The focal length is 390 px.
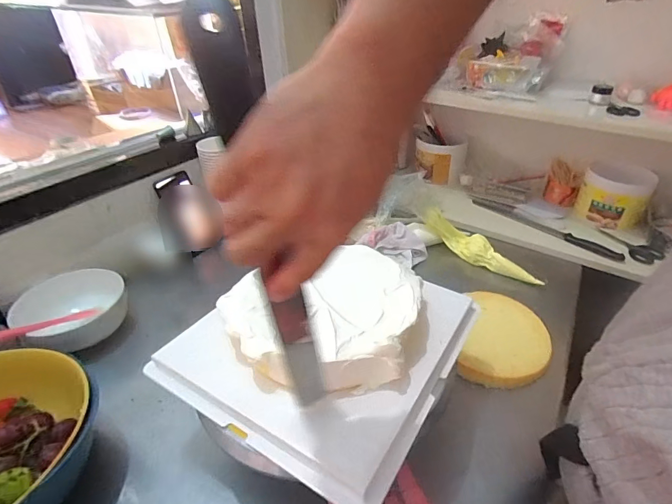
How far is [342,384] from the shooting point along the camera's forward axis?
38.0cm

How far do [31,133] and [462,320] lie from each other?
176.1 cm

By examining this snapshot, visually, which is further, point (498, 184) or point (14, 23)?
point (14, 23)

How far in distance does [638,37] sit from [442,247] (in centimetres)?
62.6

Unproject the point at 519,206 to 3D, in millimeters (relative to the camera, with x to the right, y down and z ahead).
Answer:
(472, -116, 943)

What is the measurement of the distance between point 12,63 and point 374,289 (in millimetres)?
2010

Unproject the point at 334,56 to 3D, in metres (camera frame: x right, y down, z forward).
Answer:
(0.000, -0.097, 0.193)

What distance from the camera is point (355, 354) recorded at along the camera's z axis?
0.360 metres

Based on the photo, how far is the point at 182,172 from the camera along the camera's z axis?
32.82 inches

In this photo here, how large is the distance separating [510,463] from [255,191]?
1.517 ft

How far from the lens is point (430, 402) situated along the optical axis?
1.260 feet

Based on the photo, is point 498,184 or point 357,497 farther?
point 498,184

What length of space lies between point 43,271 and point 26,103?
5.112 feet

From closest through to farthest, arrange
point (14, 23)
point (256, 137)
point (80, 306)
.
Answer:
point (256, 137), point (80, 306), point (14, 23)

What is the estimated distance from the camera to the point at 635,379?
230mm

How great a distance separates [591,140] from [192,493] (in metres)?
1.098

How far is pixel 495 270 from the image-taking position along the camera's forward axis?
2.480ft

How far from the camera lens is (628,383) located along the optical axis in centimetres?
23.5

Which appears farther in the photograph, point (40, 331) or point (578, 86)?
point (578, 86)

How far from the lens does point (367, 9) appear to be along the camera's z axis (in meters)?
0.187

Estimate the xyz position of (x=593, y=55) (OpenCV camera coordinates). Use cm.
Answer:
(59.1, -45.0, 82.7)

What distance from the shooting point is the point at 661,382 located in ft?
0.703

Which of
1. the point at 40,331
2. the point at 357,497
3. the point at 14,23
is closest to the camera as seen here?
the point at 357,497
